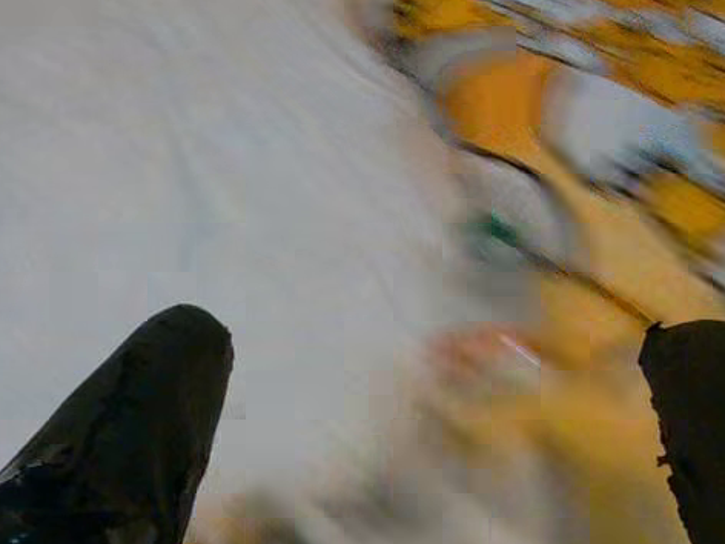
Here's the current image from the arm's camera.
- the surface at (622, 254) distance from lens (centimeters): 29.6
- the surface at (593, 17)/the surface at (516, 380) closer to camera: surface at (516, 380)
- the surface at (240, 126) depth from viewpoint (centimeters): 41.7
- the surface at (240, 126) / the surface at (381, 188) distance (centimeters): 10.7
- range to the surface at (381, 188) (centimeters): 38.7
- est. distance the surface at (622, 254) to the surface at (516, 380) (centimeters): 8.9
- the surface at (186, 226) depth estimate (centimeters): 34.4
